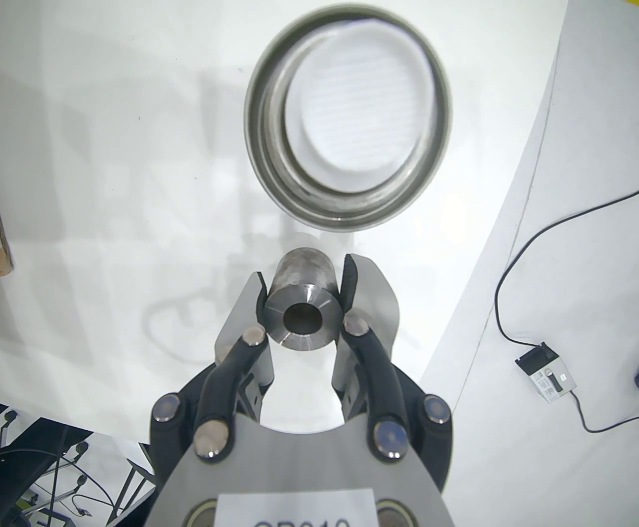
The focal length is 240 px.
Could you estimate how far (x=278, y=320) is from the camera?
0.100 m

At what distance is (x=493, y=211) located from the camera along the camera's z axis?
14.4 cm

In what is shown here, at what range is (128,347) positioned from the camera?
0.666ft

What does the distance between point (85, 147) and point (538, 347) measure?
3.991 ft

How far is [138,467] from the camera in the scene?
692mm

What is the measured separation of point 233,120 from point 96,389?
277 mm

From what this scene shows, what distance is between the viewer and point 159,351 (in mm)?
203

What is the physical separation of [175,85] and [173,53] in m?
0.016

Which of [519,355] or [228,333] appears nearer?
[228,333]

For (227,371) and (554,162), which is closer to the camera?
(227,371)

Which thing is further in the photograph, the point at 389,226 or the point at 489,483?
the point at 489,483

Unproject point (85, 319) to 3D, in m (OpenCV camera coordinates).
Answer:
(-0.186, 0.045, 0.194)

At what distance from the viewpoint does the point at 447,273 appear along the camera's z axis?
0.162m

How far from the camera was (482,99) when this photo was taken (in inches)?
4.79

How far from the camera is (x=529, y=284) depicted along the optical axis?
2.423ft

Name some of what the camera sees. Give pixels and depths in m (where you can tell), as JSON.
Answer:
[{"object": "short steel sleeve", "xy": [302, 310], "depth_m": 0.101}, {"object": "wide steel ring", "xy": [344, 219]}]

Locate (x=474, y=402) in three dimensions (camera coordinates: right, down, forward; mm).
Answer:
(660, 554, 936)

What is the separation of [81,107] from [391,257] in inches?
8.25
